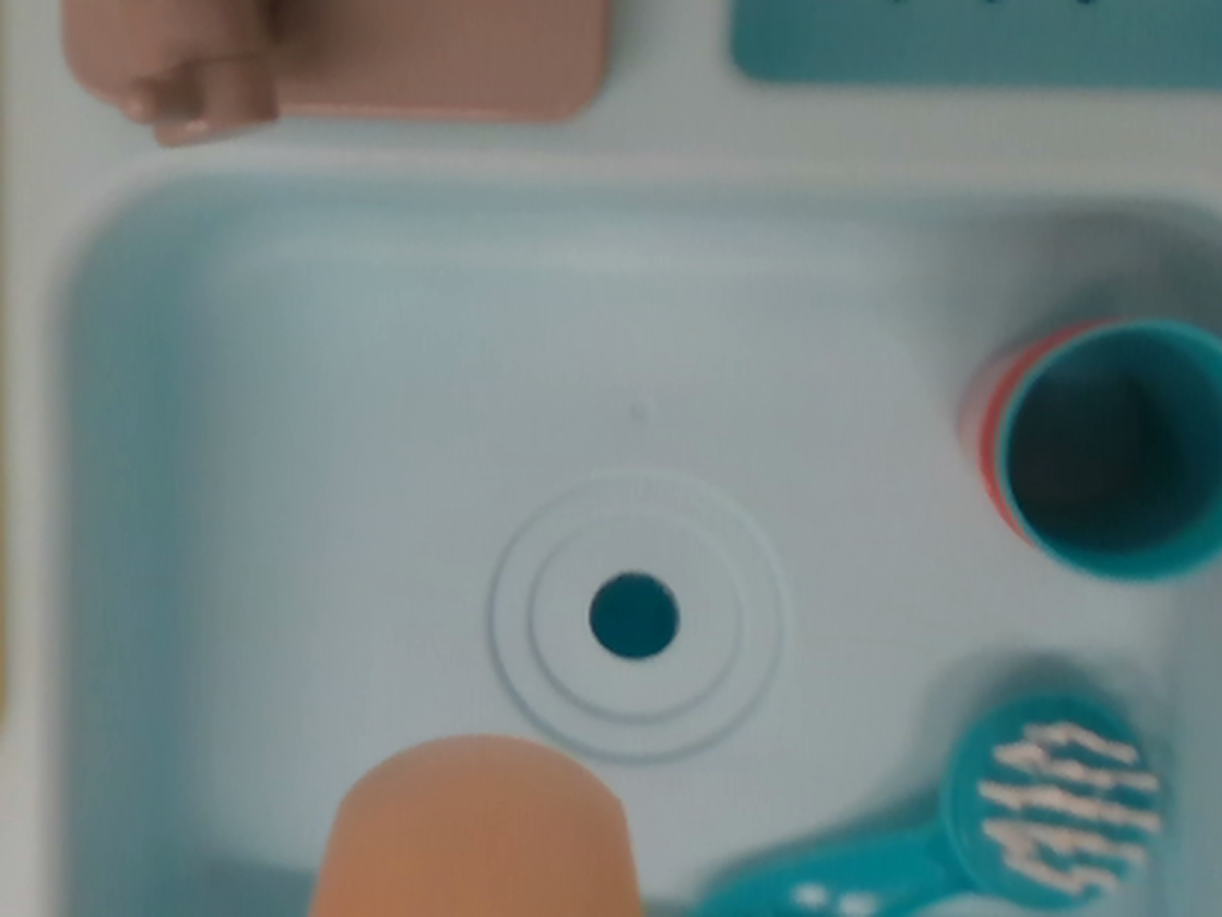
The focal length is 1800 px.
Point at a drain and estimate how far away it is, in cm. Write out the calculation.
Position in the image: (637, 619)
Opposite edges: (495, 645), (776, 588)
Apparent size = sqrt((776 - 495)^2 + (645 - 588)^2) = 287 px
Real size ≈ 5.8 cm
Depth = focal length * real size / apparent size = 1800 * 5.8 / 287 = 36.4 cm
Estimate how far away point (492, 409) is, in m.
0.36
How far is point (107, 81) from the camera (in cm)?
27.8
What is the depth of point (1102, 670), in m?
0.35
